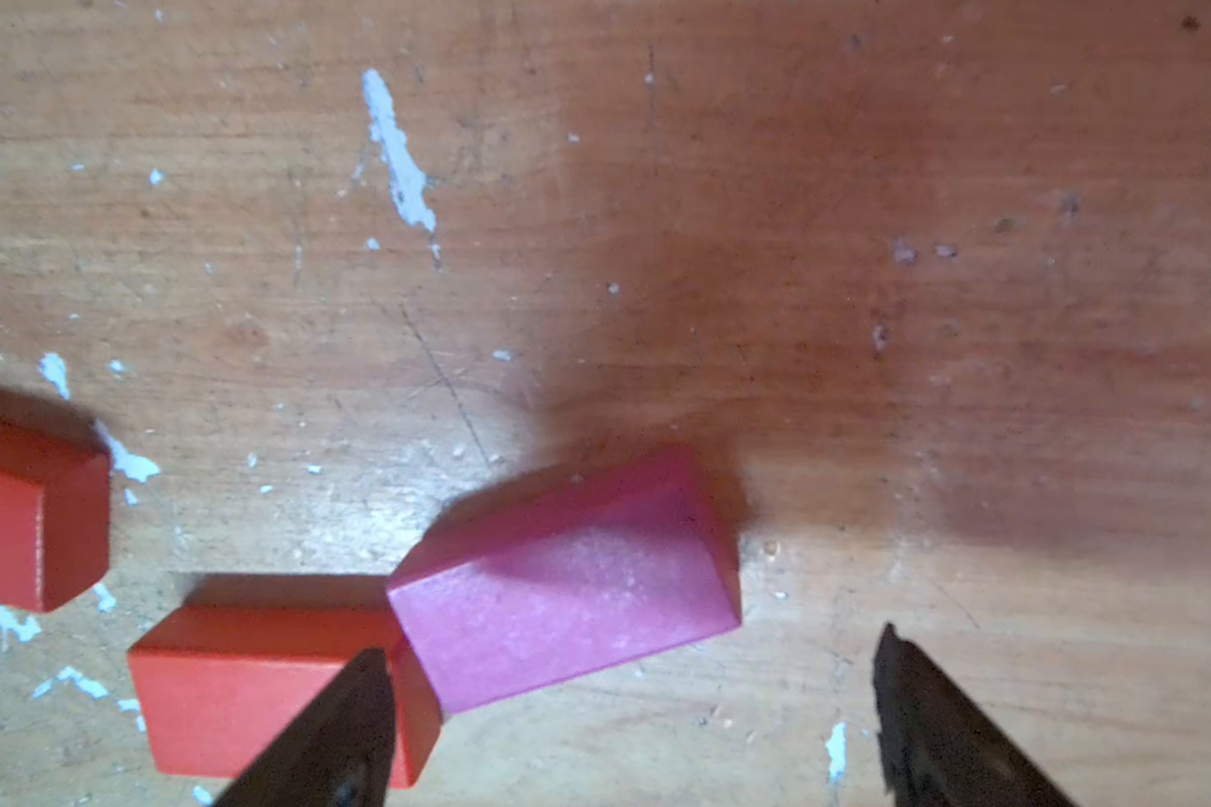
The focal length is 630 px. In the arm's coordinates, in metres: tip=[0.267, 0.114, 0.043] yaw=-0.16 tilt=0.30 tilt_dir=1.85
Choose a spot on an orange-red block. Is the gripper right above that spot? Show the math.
Orange-red block: pixel (227, 668)
Spot straight below the gripper: (652, 614)
Error right in the picture ~ -0.085 m
Error up in the picture ~ -0.020 m
Picture right, in the arm's axes = (cos(yaw), sin(yaw)) = (cos(-0.16), sin(-0.16)) = (0.987, -0.159)
Picture up, in the arm's axes = (-sin(yaw), cos(yaw)) = (0.159, 0.987)
Move = error right * picture right + error up * picture up = -0.085 * (0.987, -0.159) + (-0.020) * (0.159, 0.987) = (-0.087, -0.006) m
Goal = tip + move = (0.267, 0.114) + (-0.087, -0.006) = (0.180, 0.108) m
Distance to move = sqrt((-0.087)**2 + (-0.006)**2) = 0.087 m
Lined up (within 0.02 m)? 0.087 >= 0.02, so no
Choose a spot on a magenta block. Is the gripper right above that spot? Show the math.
Magenta block: pixel (564, 585)
Spot straight below the gripper: (652, 614)
Error right in the picture ~ -0.016 m
Error up in the picture ~ 0.004 m
Picture right, in the arm's axes = (cos(yaw), sin(yaw)) = (cos(-0.16), sin(-0.16)) = (0.987, -0.159)
Picture up, in the arm's axes = (-sin(yaw), cos(yaw)) = (0.159, 0.987)
Move = error right * picture right + error up * picture up = -0.016 * (0.987, -0.159) + 0.004 * (0.159, 0.987) = (-0.015, 0.006) m
Goal = tip + move = (0.267, 0.114) + (-0.015, 0.006) = (0.252, 0.120) m
Distance to move = sqrt((-0.015)**2 + 0.006**2) = 0.016 m
Lined up (within 0.02 m)? 0.016 < 0.02, so yes
